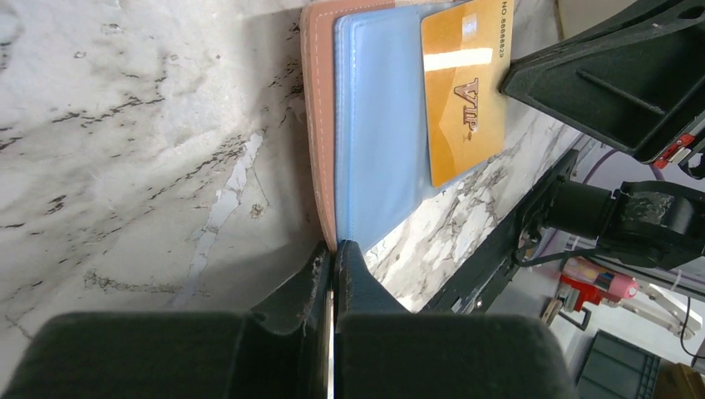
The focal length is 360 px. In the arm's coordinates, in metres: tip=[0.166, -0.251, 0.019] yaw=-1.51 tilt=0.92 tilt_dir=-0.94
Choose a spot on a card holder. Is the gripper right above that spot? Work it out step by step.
Card holder: at (382, 169)
Going straight down, the gripper lands at: (323, 241)
Offset right in the picture ≈ 0.020 m
Offset up in the picture ≈ 0.031 m
Picture right, in the arm's axes = (cos(yaw), sin(yaw)) = (cos(-1.51), sin(-1.51)) = (0.061, -0.998)
Picture up, in the arm's axes = (-sin(yaw), cos(yaw)) = (0.998, 0.061)
Move = offset right × picture right + offset up × picture up = 0.020 × (0.061, -0.998) + 0.031 × (0.998, 0.061) = (0.032, -0.018) m
Goal = tip + move = (0.166, -0.251) + (0.032, -0.018) = (0.198, -0.269) m
Distance to move = √(0.032² + (-0.018)²) = 0.037 m
Lined up (within 0.02 m)? 0.037 ≥ 0.02, so no
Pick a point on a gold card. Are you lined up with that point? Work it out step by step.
Gold card: at (465, 32)
Going straight down, the gripper lands at: (323, 241)
Offset right in the picture ≈ 0.070 m
Offset up in the picture ≈ 0.082 m
Picture right, in the arm's axes = (cos(yaw), sin(yaw)) = (cos(-1.51), sin(-1.51)) = (0.061, -0.998)
Picture up, in the arm's axes = (-sin(yaw), cos(yaw)) = (0.998, 0.061)
Move = offset right × picture right + offset up × picture up = 0.070 × (0.061, -0.998) + 0.082 × (0.998, 0.061) = (0.086, -0.065) m
Goal = tip + move = (0.166, -0.251) + (0.086, -0.065) = (0.252, -0.316) m
Distance to move = √(0.086² + (-0.065)²) = 0.108 m
Lined up (within 0.02 m)? 0.108 ≥ 0.02, so no
